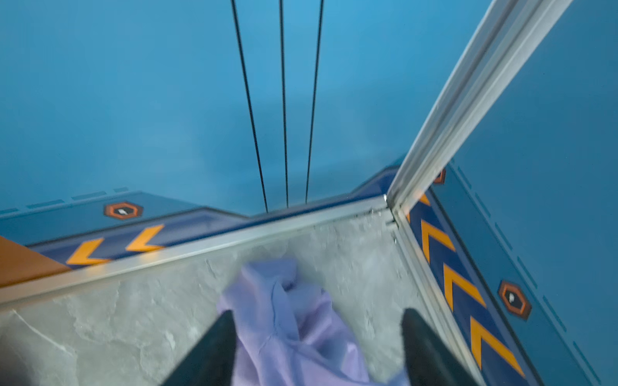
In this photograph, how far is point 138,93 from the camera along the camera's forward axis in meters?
0.239

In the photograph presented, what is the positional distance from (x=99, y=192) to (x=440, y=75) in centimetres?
44.3

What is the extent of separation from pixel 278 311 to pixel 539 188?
333mm

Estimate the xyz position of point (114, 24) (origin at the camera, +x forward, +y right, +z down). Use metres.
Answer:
(0.190, -0.142, -0.116)

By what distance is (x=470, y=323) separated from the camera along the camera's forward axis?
17.02 inches

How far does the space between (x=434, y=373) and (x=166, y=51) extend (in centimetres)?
26.0

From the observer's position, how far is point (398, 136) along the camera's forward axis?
39.4 cm

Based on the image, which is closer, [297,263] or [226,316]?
[226,316]

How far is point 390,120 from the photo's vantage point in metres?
0.359

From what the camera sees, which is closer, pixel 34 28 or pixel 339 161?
pixel 34 28

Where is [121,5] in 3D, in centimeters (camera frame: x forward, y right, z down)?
(18.1, -13.2, -12.5)

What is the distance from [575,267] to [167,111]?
438mm

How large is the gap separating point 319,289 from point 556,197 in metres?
0.307

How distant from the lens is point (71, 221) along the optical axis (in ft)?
1.186

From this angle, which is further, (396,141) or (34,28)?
(396,141)

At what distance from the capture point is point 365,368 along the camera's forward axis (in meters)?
0.383

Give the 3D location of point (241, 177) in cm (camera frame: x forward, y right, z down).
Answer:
(37.8, -9.5, -2.3)

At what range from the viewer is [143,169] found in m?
0.318

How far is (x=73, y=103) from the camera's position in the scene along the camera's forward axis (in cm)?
23.2

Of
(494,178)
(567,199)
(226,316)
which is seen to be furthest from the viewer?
(494,178)

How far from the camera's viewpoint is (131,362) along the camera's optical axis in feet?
1.255

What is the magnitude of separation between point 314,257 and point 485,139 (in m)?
0.310

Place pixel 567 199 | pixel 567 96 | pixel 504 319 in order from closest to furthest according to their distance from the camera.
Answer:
1. pixel 567 96
2. pixel 567 199
3. pixel 504 319
